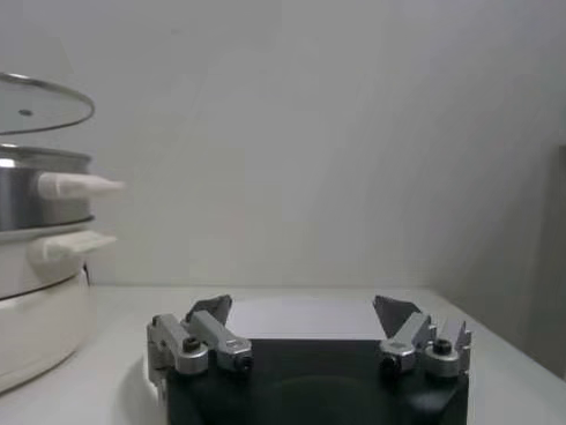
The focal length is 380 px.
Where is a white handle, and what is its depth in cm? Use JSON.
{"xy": [59, 185], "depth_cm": 35.0}
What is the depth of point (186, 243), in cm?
70.6
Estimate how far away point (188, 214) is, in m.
0.700
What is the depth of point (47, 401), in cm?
33.6
